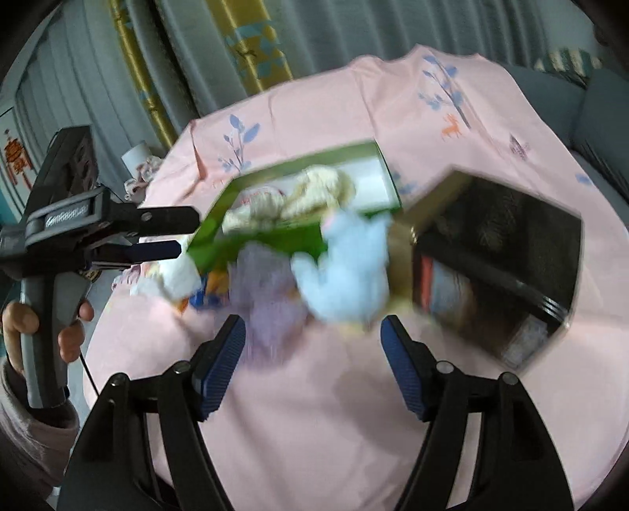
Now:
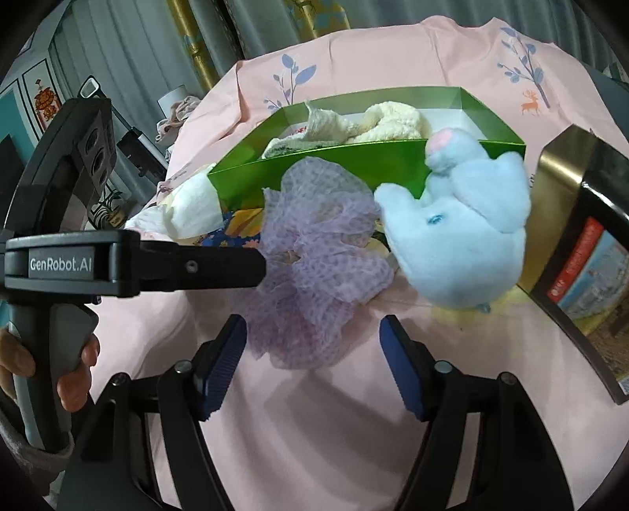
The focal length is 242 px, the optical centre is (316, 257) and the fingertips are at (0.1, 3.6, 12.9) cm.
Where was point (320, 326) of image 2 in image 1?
[270, 346]
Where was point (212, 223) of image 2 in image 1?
[194, 285]
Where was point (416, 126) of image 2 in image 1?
[335, 189]
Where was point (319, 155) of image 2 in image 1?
[259, 238]
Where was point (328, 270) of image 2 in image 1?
[273, 311]
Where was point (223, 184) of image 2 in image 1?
[197, 257]
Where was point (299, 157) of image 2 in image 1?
[246, 239]
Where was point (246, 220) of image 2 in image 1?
[218, 281]
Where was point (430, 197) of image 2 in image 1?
[328, 258]
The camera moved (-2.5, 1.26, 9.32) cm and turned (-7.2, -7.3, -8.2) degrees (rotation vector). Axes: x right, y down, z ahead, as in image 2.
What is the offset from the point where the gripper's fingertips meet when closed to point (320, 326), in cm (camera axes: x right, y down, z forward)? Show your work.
In image 1: (270, 346)
Lens distortion: too large to triangulate
Depth by eye ≈ 11.7 cm
Right of the camera = (x − centre x) × depth / focal length = (320 − 316) × 11.7 / 242 = 0.2 cm
Down from the camera = (y − centre y) × depth / focal length = (326 − 257) × 11.7 / 242 = 3.3 cm
From the fingertips = (right, down, depth) − fingertips = (0.2, 3.3, 11.7) − (0.1, 3.6, 12.9) = (0.1, -0.3, -1.2) cm
Would the fingertips close on that exact spot? yes
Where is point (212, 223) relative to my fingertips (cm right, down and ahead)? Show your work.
In image 1: (194, 285)
Lens distortion: too large to triangulate
Depth by eye ≈ 21.5 cm
Right of the camera ≈ -9.9 cm
Down from the camera ≈ -3.2 cm
From the fingertips = (right, down, depth) − fingertips = (-9.9, -3.2, 21.5) − (0.1, 3.6, 12.9) = (-10.0, -6.8, 8.6) cm
Would the fingertips close on that exact spot? no
